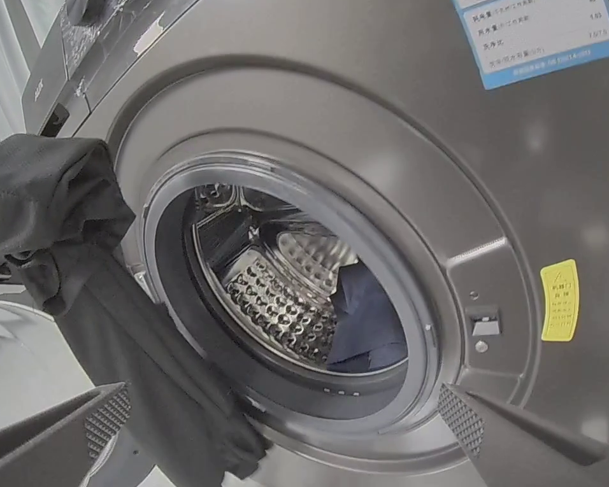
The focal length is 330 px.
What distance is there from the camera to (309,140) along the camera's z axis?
19.6 centimetres

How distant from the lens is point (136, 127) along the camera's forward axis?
26.4 cm

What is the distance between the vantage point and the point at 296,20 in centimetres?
15.2

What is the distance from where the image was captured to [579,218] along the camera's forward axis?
5.37 inches

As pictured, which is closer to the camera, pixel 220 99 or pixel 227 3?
pixel 227 3

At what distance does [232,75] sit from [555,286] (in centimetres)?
22.9

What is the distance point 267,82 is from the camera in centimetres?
18.5

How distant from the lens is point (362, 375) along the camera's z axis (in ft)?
1.272

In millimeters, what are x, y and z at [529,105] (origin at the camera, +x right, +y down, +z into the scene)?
(101, -60, 125)

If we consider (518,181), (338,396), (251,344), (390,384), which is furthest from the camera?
(251,344)

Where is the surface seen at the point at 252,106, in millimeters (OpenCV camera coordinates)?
(-33, -89, 201)

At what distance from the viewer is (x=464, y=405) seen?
88 mm

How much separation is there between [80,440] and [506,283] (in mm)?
205

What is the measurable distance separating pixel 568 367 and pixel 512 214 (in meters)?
0.114

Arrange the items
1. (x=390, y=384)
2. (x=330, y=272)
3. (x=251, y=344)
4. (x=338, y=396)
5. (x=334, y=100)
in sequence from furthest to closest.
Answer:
(x=330, y=272)
(x=251, y=344)
(x=338, y=396)
(x=390, y=384)
(x=334, y=100)

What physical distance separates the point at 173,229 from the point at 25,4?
1.631m

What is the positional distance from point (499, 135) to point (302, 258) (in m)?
0.521

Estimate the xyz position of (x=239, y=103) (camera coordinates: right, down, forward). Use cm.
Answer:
(-4.3, -9.3, 20.4)

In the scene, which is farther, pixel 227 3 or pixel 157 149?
pixel 157 149

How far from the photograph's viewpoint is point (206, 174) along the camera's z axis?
0.242 metres

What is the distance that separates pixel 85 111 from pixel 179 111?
132 millimetres

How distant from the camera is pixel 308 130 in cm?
19.2

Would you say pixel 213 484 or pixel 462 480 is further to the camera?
pixel 213 484
